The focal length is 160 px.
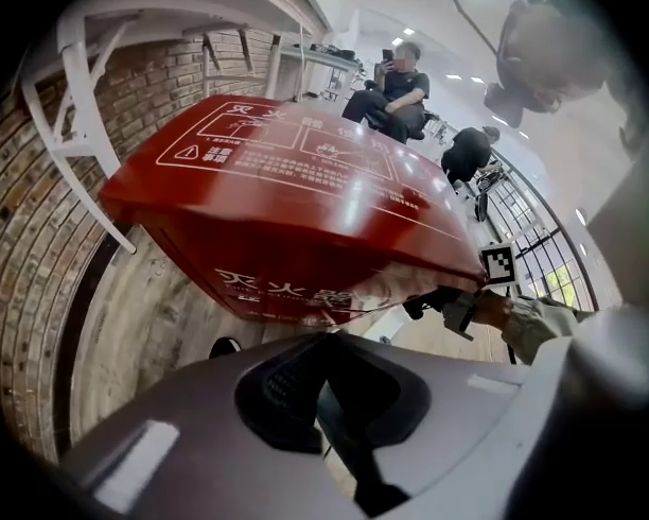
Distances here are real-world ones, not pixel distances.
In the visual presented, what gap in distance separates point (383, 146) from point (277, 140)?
0.12m

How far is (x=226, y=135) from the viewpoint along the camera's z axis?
95mm

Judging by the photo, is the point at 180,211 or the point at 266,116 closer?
the point at 180,211

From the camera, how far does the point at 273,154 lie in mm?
99

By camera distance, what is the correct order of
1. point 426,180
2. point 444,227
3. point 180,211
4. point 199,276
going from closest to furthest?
point 180,211, point 444,227, point 426,180, point 199,276

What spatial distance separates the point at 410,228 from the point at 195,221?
14.5cm

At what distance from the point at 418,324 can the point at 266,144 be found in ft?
2.88

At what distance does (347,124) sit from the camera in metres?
0.15

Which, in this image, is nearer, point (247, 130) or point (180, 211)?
point (180, 211)

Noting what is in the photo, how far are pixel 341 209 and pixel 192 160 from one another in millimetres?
107

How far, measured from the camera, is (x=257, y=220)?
8.1 centimetres

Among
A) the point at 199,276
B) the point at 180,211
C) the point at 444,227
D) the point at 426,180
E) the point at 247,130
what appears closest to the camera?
the point at 180,211

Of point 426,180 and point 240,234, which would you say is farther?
point 426,180

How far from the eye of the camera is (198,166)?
0.255ft

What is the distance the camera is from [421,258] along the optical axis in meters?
0.10

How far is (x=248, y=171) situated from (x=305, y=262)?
0.07 meters

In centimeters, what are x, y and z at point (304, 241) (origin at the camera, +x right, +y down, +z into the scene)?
(-1.2, -1.1, 9.4)

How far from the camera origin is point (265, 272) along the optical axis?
0.474 ft

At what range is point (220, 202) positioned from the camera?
0.247 ft

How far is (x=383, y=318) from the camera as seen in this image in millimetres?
648

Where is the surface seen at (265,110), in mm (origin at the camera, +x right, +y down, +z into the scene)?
(-62, -156, 125)

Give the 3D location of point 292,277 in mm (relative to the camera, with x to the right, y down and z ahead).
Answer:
(-31, 17, 151)

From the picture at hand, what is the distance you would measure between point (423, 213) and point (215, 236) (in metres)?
0.16
